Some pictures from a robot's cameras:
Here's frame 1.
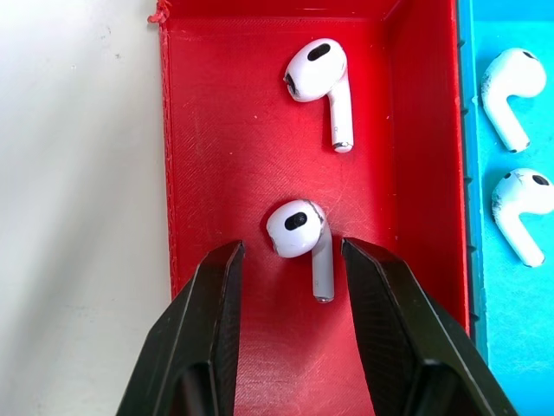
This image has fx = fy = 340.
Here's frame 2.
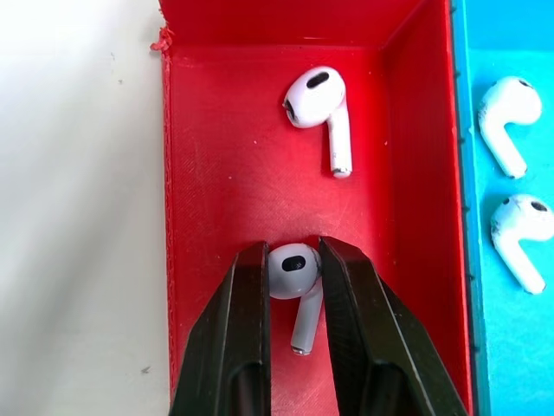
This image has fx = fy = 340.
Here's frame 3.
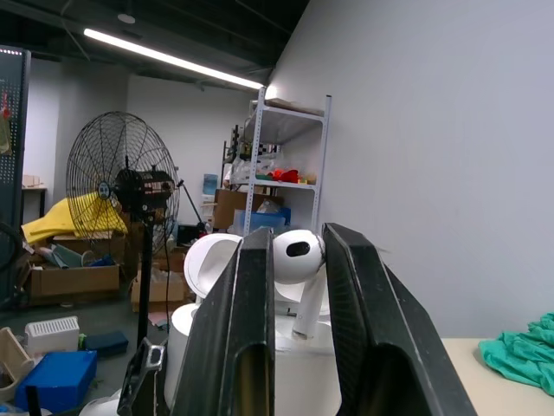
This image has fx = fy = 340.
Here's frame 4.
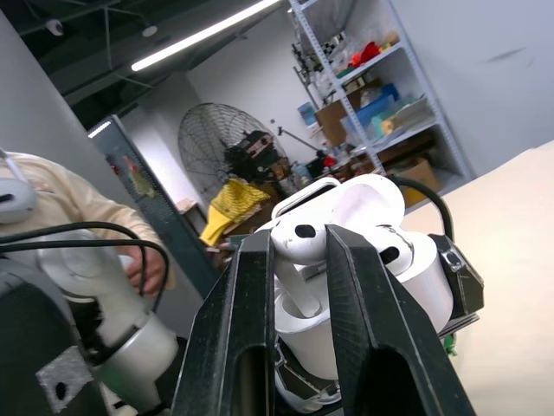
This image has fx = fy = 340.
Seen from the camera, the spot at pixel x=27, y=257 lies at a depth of twenty-four centimetres.
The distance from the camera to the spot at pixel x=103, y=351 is twenty-six centimetres.
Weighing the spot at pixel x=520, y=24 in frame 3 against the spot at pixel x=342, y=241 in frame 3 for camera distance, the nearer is the spot at pixel x=342, y=241 in frame 3.
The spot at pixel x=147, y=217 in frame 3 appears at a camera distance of one hundred eleven centimetres.
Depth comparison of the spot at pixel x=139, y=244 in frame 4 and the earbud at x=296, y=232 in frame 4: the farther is the spot at pixel x=139, y=244 in frame 4.
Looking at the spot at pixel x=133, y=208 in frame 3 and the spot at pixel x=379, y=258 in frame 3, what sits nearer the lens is the spot at pixel x=379, y=258 in frame 3.
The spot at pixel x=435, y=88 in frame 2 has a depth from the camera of nine centimetres.
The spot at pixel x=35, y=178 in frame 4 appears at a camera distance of eighty-four centimetres.
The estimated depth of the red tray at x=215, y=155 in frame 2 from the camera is eleven centimetres.
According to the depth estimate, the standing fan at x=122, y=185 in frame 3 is one hundred eight centimetres from the camera.
